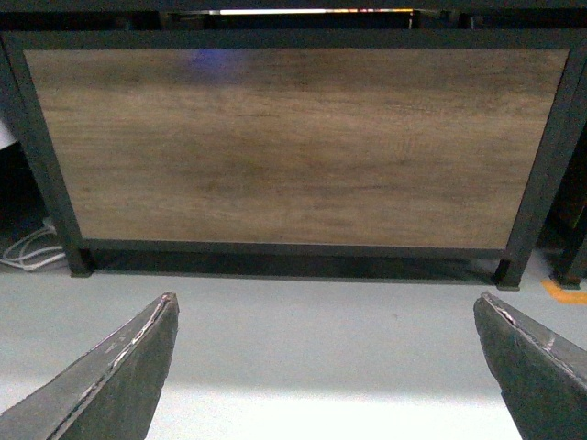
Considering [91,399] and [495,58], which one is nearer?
[91,399]

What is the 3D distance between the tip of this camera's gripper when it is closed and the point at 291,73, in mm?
624

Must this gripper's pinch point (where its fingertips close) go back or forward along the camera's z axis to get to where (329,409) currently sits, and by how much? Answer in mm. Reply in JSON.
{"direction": "forward", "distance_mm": 531}

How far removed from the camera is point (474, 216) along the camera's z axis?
2.565ft

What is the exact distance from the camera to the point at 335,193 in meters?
0.768

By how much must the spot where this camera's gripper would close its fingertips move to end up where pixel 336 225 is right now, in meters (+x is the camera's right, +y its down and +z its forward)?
(0.087, -0.022, 0.709)

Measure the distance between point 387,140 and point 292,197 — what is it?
22.5 centimetres

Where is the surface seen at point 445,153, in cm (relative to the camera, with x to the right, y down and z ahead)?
(29.7, -13.9, 71.2)

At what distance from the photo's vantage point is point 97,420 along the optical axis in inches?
2.63

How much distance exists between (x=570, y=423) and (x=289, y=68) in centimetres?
66.1

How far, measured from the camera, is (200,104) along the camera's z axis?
68.7 cm

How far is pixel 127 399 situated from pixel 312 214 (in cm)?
72.9

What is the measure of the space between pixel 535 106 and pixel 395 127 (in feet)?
0.826

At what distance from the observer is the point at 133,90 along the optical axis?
67.9 centimetres

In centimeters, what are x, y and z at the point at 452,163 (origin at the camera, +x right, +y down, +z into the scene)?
(31.6, -12.1, 72.3)

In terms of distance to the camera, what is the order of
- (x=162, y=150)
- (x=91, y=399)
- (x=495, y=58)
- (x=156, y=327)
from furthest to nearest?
(x=162, y=150) > (x=495, y=58) > (x=156, y=327) > (x=91, y=399)

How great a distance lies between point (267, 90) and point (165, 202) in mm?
334

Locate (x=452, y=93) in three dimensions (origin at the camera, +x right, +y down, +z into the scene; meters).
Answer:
(0.288, -0.236, 0.655)

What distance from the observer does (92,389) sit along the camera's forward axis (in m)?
0.066

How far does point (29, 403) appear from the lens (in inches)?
2.45

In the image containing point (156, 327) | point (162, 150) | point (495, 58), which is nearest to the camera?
point (156, 327)

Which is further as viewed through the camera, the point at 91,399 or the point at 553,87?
the point at 553,87

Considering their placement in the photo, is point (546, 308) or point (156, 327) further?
point (546, 308)

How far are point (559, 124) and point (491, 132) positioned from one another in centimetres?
12.3

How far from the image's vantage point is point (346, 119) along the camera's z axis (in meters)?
0.687

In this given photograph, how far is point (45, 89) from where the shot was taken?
0.691m

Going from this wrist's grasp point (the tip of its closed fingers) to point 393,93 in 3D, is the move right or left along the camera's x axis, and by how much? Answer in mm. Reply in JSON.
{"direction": "right", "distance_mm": 172}
